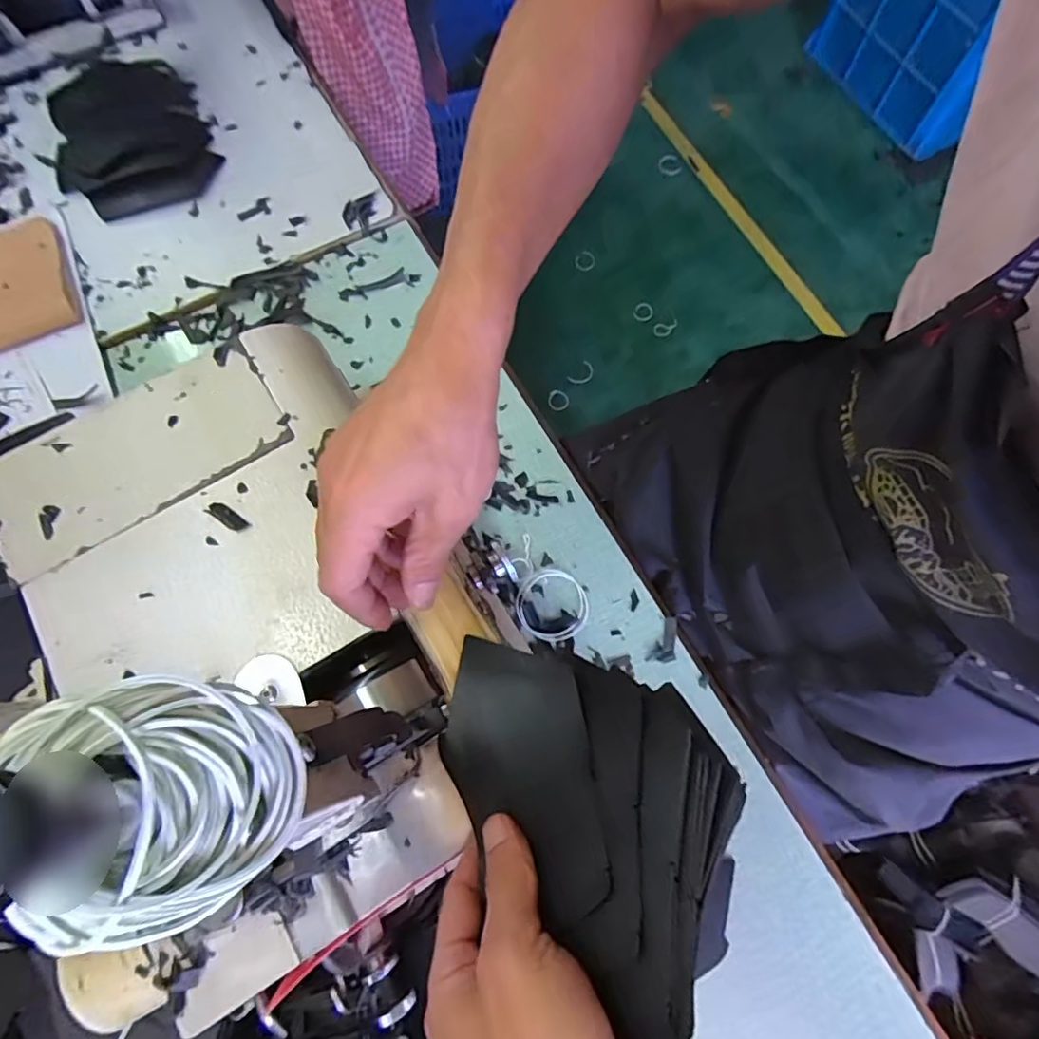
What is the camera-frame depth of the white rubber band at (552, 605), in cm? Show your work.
Opposite edges: (553, 566), (553, 646)
Real span across the line of sight ≈ 6.5 cm
Span in pixels = 646 - 566 = 80 px
Focal length ≈ 570 px
Distance = focal length · real span / span in pixels = 570 · 6.5 / 80 = 46.3 cm
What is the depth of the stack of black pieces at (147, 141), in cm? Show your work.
Opposite edges: (55, 159), (224, 158)
Real span across the line of sight ≈ 20.9 cm
Span in pixels = √((224 - 55)² + (159 - 158)²) = 169 px
Distance = focal length · real span / span in pixels = 570 · 20.9 / 169 = 70.5 cm
